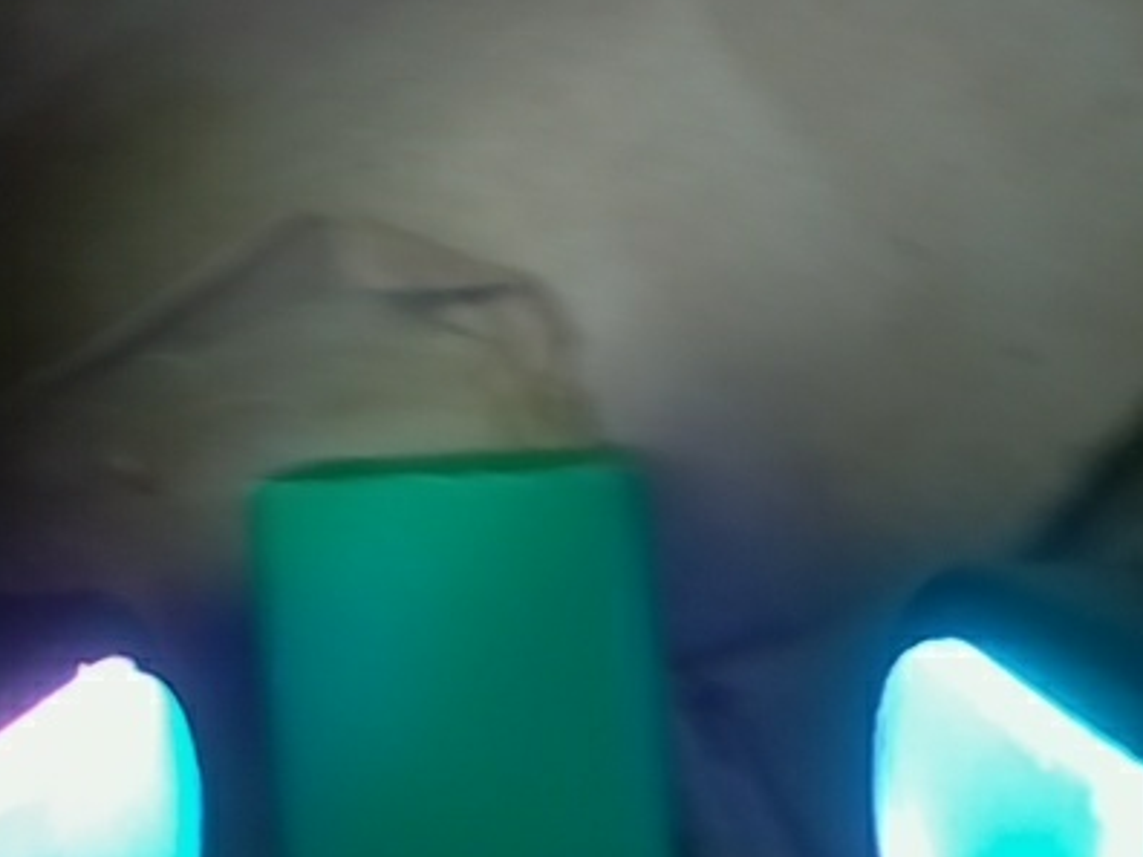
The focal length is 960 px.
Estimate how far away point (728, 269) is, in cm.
8.7
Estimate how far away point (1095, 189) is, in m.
0.085
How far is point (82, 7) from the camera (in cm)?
8.6
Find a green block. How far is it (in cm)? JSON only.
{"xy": [457, 601], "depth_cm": 7.1}
